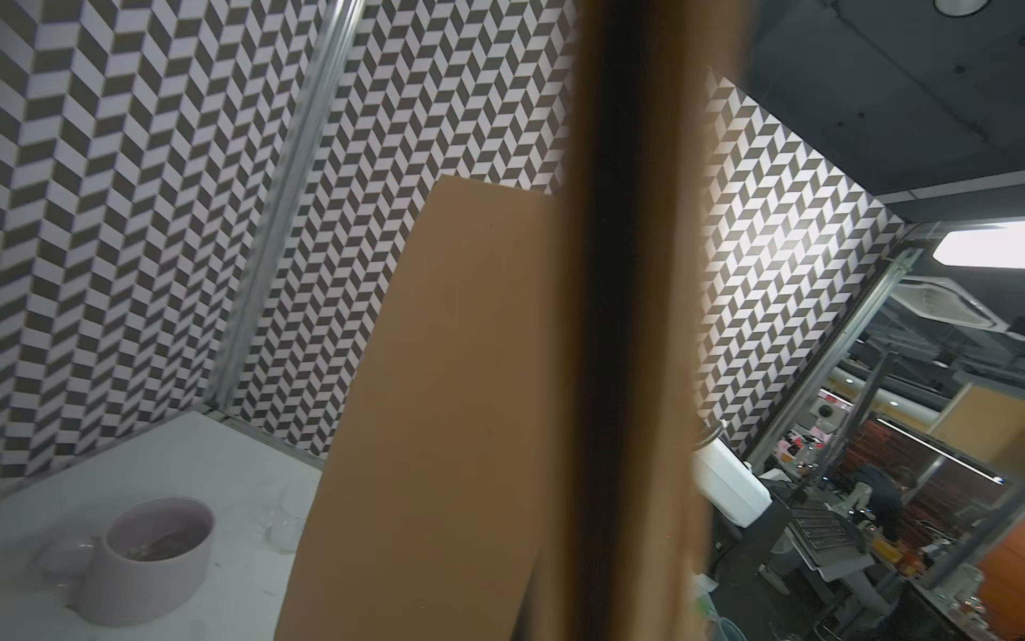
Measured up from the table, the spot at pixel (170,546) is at 3 centimeters.
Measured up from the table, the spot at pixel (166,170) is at 38 centimeters.
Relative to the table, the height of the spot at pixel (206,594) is 0 centimeters.
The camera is 59 centimeters above the table.
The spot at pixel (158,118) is 44 centimeters above the table.
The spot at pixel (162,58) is 50 centimeters above the table.
